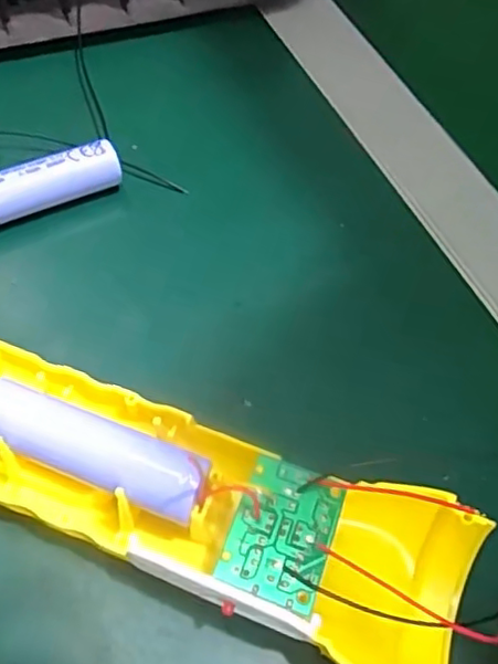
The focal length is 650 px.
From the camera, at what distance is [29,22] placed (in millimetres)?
296

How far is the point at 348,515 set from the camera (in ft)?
0.611

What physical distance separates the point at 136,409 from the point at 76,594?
0.053 m

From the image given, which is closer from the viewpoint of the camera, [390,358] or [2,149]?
[390,358]

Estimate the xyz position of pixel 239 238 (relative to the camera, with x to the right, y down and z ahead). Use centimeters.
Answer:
(-0.4, -3.7, 25.7)

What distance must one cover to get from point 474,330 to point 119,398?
0.133m

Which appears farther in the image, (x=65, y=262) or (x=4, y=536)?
(x=65, y=262)

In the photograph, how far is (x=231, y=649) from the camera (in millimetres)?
181

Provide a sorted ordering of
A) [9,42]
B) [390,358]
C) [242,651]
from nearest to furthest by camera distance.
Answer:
[242,651] < [390,358] < [9,42]

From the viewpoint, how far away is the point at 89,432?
0.585 ft

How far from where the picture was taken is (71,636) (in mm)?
181

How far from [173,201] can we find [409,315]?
103 mm

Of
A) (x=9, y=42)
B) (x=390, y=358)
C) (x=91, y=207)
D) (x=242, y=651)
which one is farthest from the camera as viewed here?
(x=9, y=42)

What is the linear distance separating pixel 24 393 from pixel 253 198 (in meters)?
0.128

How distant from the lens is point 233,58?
31.3cm

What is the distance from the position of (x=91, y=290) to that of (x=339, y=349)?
0.095m

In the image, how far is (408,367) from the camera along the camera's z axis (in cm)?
23.2

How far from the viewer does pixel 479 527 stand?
0.582 ft

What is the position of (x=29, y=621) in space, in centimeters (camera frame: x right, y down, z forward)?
(-6.0, 7.9, 18.1)

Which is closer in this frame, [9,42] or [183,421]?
[183,421]

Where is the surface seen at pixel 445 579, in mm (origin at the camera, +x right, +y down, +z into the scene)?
(53, 67, 181)

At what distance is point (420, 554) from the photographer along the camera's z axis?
7.20 inches

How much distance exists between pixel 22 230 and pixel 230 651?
0.165 m
